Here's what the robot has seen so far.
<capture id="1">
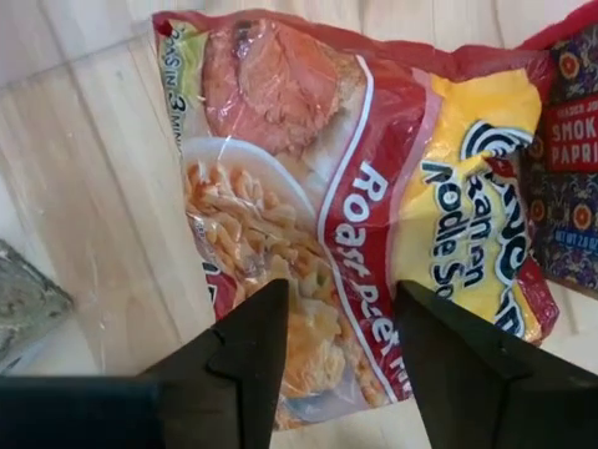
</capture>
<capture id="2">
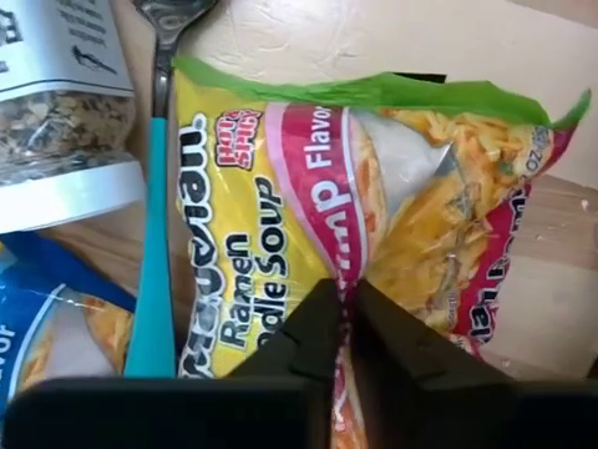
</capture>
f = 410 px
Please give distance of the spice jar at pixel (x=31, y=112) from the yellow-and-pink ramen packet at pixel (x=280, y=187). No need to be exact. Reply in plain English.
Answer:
The direct distance between the spice jar at pixel (x=31, y=112) and the yellow-and-pink ramen packet at pixel (x=280, y=187) works out to 7 cm.
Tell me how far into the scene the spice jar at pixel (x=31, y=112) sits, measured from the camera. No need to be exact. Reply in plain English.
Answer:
The depth at the spice jar at pixel (x=31, y=112) is 11 cm.
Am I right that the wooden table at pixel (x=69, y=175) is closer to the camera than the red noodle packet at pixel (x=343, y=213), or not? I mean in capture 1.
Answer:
no
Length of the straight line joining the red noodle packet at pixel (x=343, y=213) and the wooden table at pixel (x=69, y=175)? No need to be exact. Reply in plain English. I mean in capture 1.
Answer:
The estimated distance from the wooden table at pixel (x=69, y=175) to the red noodle packet at pixel (x=343, y=213) is 11 cm.
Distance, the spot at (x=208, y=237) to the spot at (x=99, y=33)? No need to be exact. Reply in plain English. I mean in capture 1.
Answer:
The spot at (x=208, y=237) and the spot at (x=99, y=33) sit about 9 cm from each other.
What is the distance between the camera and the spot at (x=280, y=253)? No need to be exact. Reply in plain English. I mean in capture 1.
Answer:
The camera's distance to the spot at (x=280, y=253) comes out to 11 cm.
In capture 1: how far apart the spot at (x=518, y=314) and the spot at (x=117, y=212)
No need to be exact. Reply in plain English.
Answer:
Going straight from the spot at (x=518, y=314) to the spot at (x=117, y=212) covers 14 cm.
